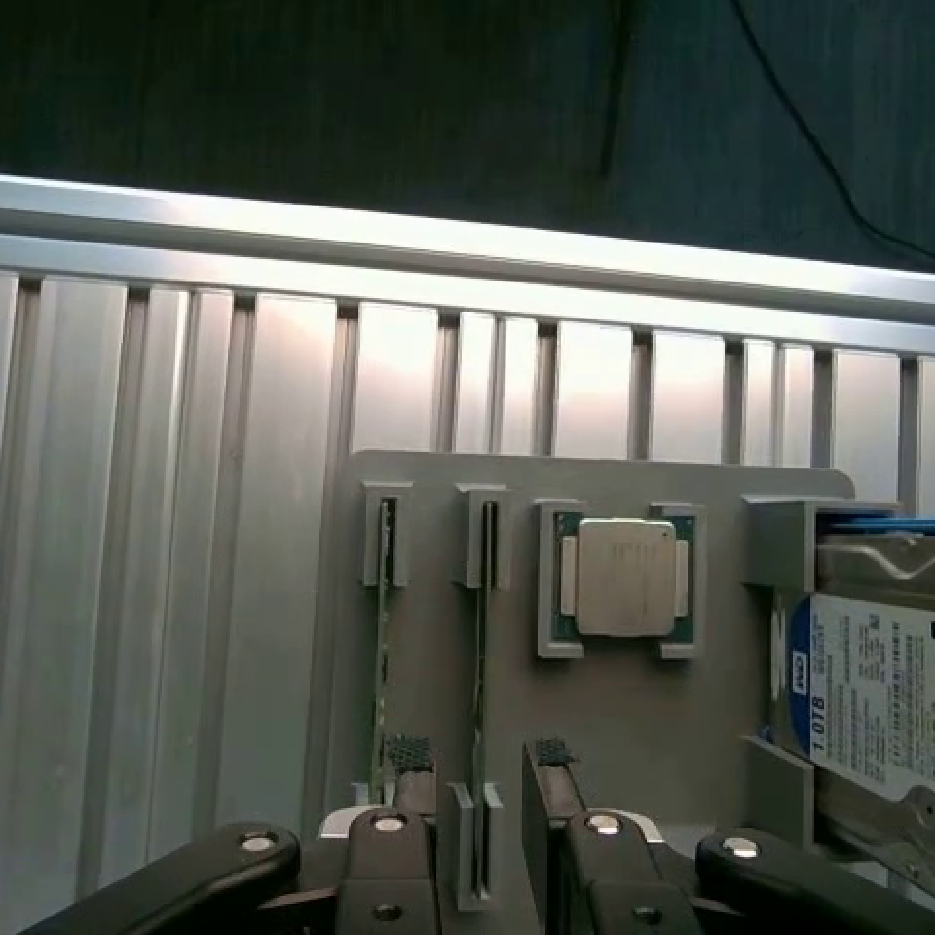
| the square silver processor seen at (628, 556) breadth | 3.7 centimetres |
